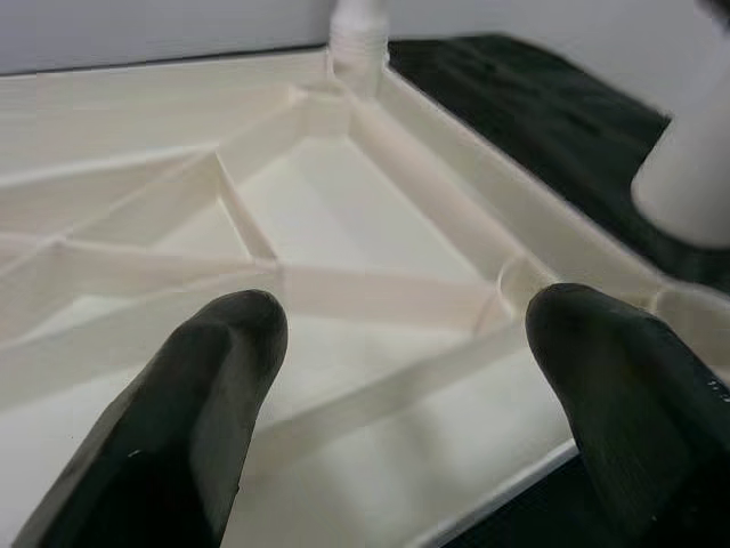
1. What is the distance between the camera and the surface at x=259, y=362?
84 millimeters.
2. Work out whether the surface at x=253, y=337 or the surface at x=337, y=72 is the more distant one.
The surface at x=337, y=72.
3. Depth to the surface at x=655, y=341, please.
69 millimeters.
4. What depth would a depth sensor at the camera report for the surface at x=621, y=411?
72 millimeters.
